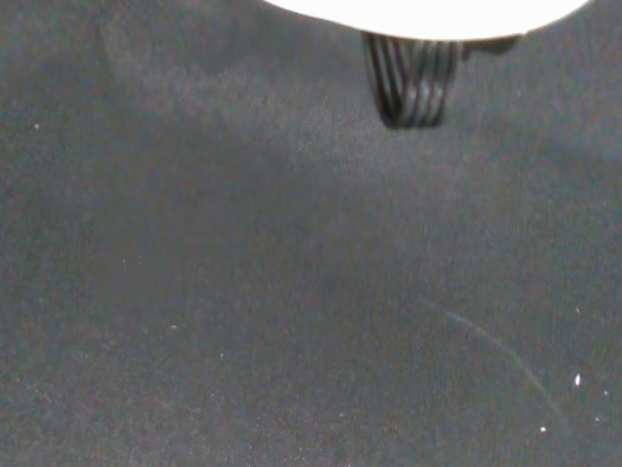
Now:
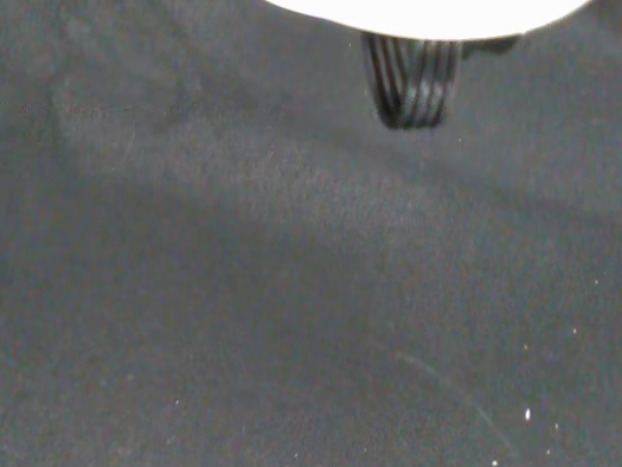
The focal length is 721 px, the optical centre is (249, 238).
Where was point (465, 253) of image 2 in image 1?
[519, 211]
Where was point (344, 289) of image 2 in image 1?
[395, 245]
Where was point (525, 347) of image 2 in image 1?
[577, 311]
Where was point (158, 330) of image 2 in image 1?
[204, 279]
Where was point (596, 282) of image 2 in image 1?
out of view
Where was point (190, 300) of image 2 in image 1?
[237, 250]
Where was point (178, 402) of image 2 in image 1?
[223, 355]
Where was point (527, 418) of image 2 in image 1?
[577, 384]
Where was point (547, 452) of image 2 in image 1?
[596, 419]
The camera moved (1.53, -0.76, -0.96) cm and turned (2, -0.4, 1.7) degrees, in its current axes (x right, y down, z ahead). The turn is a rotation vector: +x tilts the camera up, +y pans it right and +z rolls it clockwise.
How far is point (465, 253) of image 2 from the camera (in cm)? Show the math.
Same point in image 1: (519, 211)
Lens distortion: small
Without the rotation = (519, 211) rotated by (-2, 0.4, -1.7) degrees = (524, 228)
Shift in x = 524 - 465 = 59 px
Pixels from centre = 524 - 249 = 275 px
Depth = (focal length * move right - pixels from centre * move ahead) / shift = (721 * 1.53 - 275 * (-0.96)) / 59 = (1103.13 - (-264)) / 59 = 1367.13 / 59 = 23.2 cm
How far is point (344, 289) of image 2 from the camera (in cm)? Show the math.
Same point in image 1: (395, 245)
Lens distortion: small
Without the rotation = (395, 245) rotated by (-2, 0.4, -1.7) degrees = (401, 266)
Shift in x = 401 - 344 = 57 px
Pixels from centre = 401 - 249 = 152 px
Depth = (focal length * move right - pixels from centre * move ahead) / shift = (721 * 1.53 - 152 * (-0.96)) / 57 = (1103.13 - (-145.92)) / 57 = 1249.05 / 57 = 21.9 cm
